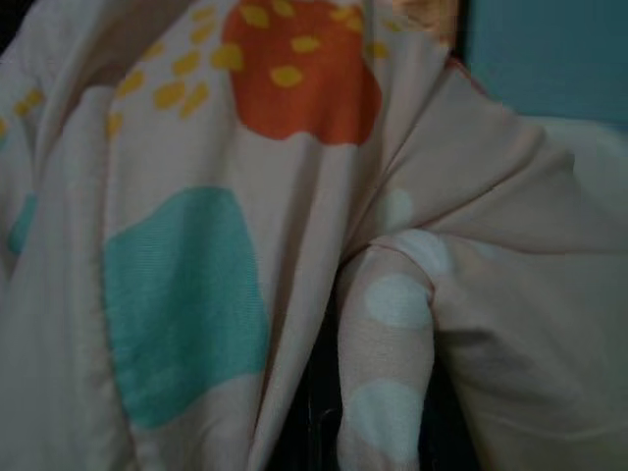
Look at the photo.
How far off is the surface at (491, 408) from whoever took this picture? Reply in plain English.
The surface at (491, 408) has a depth from the camera of 0.077 m.
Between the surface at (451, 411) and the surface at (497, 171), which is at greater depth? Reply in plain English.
Between the surface at (451, 411) and the surface at (497, 171), the greater distance from the camera belongs to the surface at (497, 171).
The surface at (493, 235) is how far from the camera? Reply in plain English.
The depth of the surface at (493, 235) is 0.099 m.
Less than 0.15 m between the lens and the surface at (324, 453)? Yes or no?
yes
